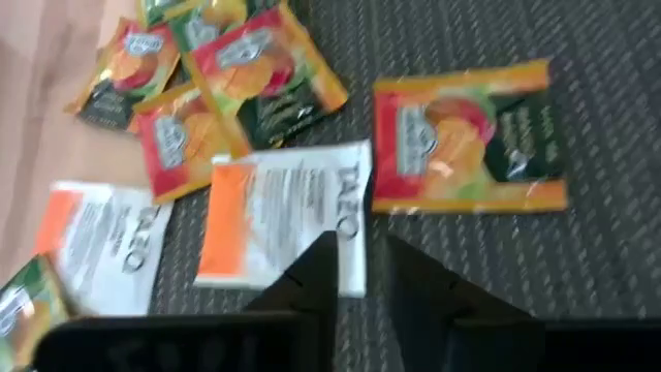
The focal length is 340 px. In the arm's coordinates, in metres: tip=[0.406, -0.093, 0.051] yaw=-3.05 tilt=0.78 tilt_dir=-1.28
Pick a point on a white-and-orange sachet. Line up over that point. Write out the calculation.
White-and-orange sachet: pixel (284, 211)
Spot straight below the gripper: (373, 266)
Error right in the picture ≈ -0.039 m
Error up in the picture ≈ 0.026 m
Picture right, in the arm's axes = (cos(yaw), sin(yaw)) = (cos(-3.05), sin(-3.05)) = (-0.996, -0.091)
Picture up, in the arm's axes = (-sin(yaw), cos(yaw)) = (0.091, -0.996)
Move = error right · picture right + error up · picture up = -0.039 · (-0.996, -0.091) + 0.026 · (0.091, -0.996) = (0.041, -0.022) m
Target = tip + move = (0.406, -0.093) + (0.041, -0.022) = (0.447, -0.115) m
Distance to move = √(0.041² + (-0.022)²) = 0.047 m
Lined up already (within 0.02 m)? 0.047 ≥ 0.02, so no
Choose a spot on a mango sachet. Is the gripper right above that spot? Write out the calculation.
Mango sachet: pixel (467, 136)
Spot straight below the gripper: (373, 266)
Error right in the picture ≈ 0.045 m
Error up in the picture ≈ 0.054 m
Picture right, in the arm's axes = (cos(yaw), sin(yaw)) = (cos(-3.05), sin(-3.05)) = (-0.996, -0.091)
Picture up, in the arm's axes = (-sin(yaw), cos(yaw)) = (0.091, -0.996)
Move = error right · picture right + error up · picture up = 0.045 · (-0.996, -0.091) + 0.054 · (0.091, -0.996) = (-0.040, -0.058) m
Target = tip + move = (0.406, -0.093) + (-0.040, -0.058) = (0.366, -0.151) m
Distance to move = √((-0.040)² + (-0.058)²) = 0.070 m
Lined up (within 0.02 m)? 0.070 ≥ 0.02, so no
